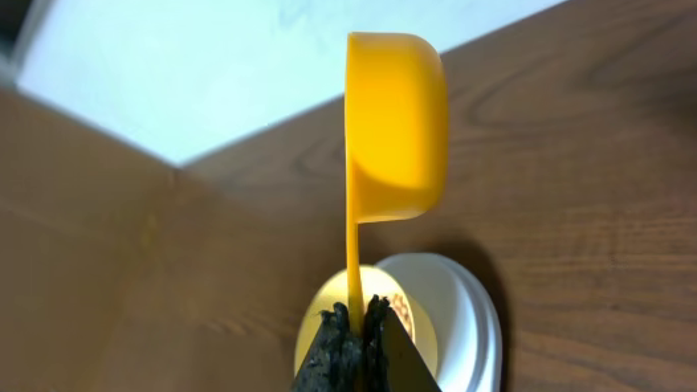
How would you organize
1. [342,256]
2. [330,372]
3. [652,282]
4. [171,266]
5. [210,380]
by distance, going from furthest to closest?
[171,266] > [210,380] > [342,256] > [652,282] > [330,372]

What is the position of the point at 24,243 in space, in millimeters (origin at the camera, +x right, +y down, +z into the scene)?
(-620, 90, 815)

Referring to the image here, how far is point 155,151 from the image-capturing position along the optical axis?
38.48 inches

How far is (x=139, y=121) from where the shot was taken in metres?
0.854

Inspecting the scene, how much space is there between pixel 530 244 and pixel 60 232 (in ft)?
2.928

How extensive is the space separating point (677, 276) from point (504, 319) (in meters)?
0.115

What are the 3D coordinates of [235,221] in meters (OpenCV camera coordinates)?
(-0.186, 0.042, 0.707)

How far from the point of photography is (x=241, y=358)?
1.777ft

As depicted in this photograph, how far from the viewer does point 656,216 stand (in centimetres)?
28.3

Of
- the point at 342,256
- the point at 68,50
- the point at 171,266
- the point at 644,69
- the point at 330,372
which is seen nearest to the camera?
the point at 330,372

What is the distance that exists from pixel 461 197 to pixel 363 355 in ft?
1.119

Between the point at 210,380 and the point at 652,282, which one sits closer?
the point at 652,282

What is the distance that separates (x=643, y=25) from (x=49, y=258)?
1.001m

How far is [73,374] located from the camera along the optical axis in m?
0.848

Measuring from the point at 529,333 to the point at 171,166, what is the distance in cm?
92.5

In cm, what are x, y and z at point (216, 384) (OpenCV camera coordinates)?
(-17.0, 24.3, 55.4)

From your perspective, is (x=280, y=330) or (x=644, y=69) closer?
(x=644, y=69)

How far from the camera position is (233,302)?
607mm

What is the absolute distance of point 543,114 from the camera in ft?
1.236

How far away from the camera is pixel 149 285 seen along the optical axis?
2.806 feet

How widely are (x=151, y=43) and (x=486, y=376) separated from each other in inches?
23.80

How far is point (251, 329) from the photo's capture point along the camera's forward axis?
0.553 m

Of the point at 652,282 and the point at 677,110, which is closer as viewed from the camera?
the point at 652,282
